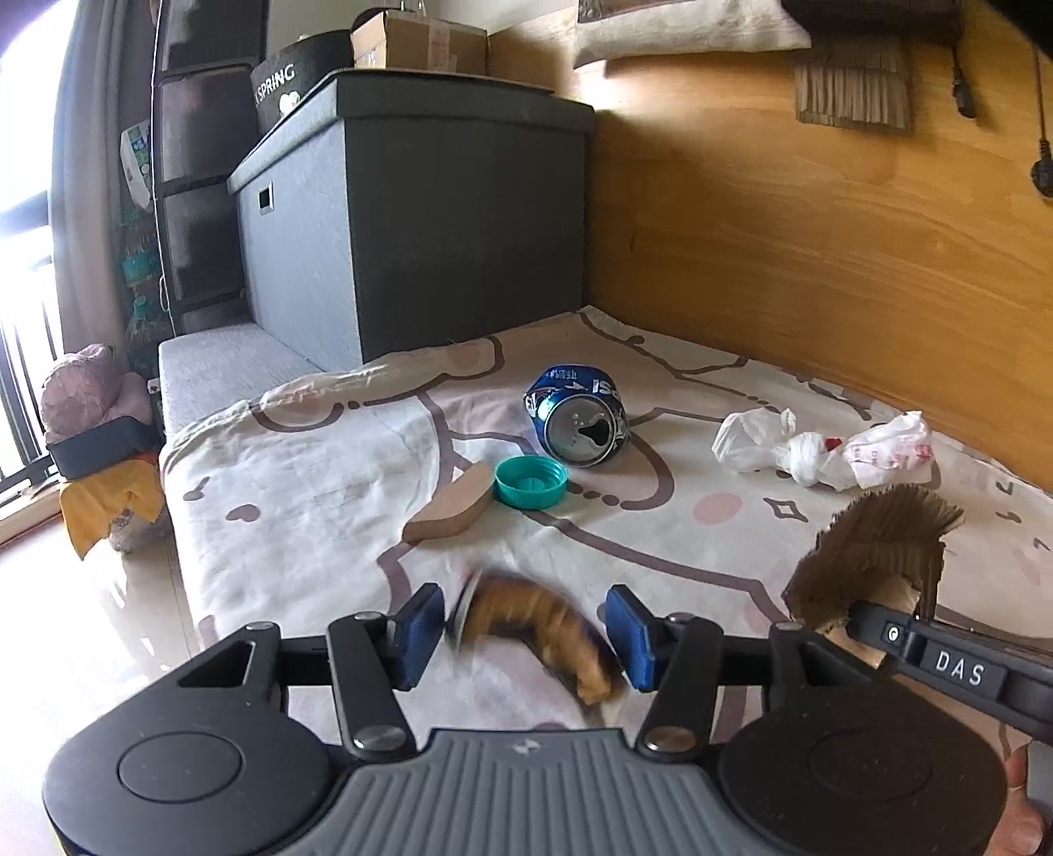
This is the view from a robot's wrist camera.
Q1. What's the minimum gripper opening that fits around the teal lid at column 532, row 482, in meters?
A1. 0.050

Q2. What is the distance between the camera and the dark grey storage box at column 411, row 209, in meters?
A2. 0.460

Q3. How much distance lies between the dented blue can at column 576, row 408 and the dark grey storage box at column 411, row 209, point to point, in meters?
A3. 0.304

